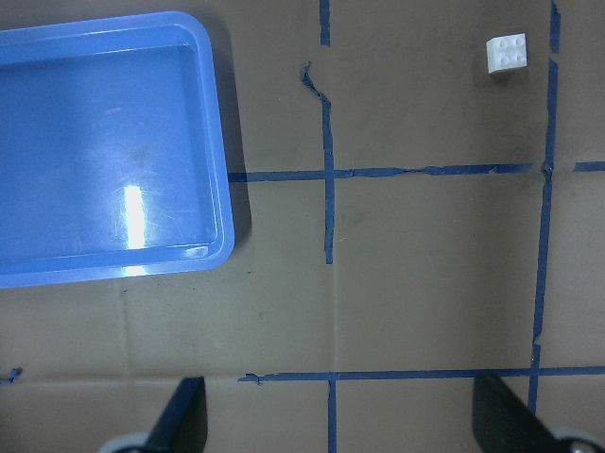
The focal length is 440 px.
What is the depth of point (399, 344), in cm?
51.0
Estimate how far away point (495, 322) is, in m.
0.502
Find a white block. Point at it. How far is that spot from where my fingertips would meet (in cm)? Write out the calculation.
Where the fingertips would meet: at (337, 387), depth ≈ 16.0 cm
White block: at (507, 54), depth ≈ 43.4 cm
Forward = object depth − fingertip depth = 43.4 − 16.0 = 27.4 cm
Right of the fingertips ≈ 18.7 cm
Down from the fingertips ≈ -22.9 cm
Distance = √(forward² + right² + down²) = √(27.4² + 18.7² + (-22.9)²) = 40.3 cm
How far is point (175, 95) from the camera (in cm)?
47.0
